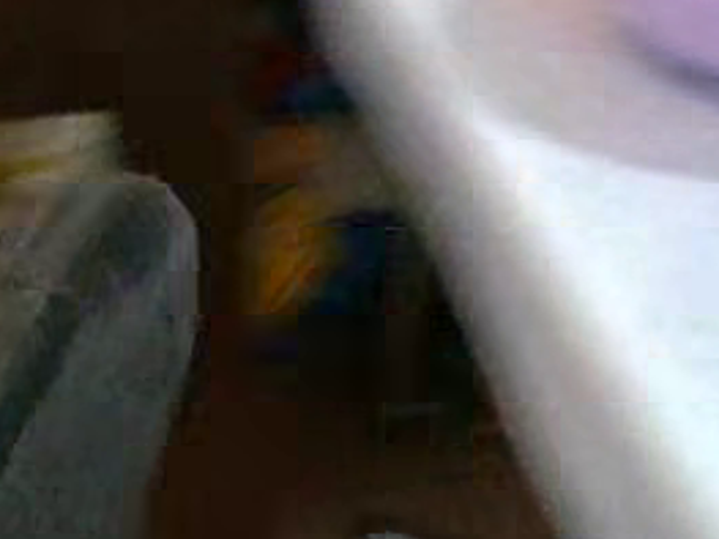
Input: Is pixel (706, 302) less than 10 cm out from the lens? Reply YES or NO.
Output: NO
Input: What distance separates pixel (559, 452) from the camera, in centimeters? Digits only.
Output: 24.1
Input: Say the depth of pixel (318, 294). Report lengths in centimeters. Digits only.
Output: 84.6
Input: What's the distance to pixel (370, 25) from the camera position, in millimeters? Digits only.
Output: 370
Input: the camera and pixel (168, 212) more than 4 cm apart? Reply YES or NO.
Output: YES
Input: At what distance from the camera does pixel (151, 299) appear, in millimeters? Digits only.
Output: 89
